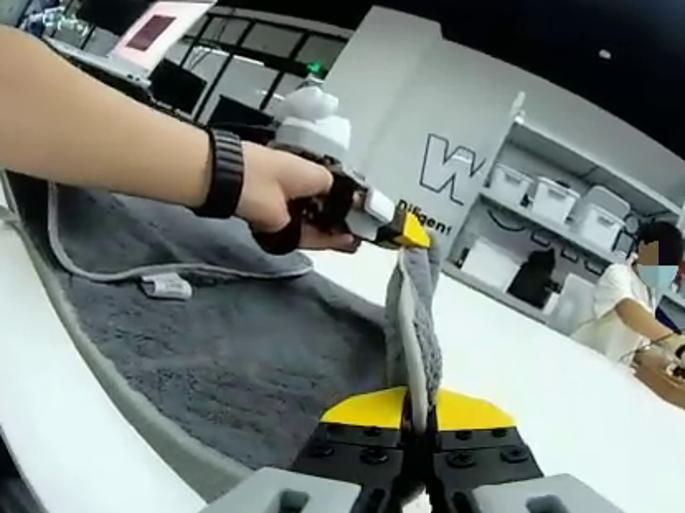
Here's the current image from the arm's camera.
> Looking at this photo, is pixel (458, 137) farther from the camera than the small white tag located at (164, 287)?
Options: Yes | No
Yes
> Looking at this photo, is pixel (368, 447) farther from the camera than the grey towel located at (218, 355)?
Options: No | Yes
No
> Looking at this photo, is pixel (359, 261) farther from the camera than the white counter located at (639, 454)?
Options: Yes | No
Yes
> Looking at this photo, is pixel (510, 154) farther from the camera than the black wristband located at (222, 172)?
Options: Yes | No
Yes
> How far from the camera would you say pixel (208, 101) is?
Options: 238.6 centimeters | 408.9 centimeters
408.9 centimeters
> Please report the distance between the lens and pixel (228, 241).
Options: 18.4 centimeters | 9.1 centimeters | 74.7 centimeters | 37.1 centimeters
37.1 centimeters
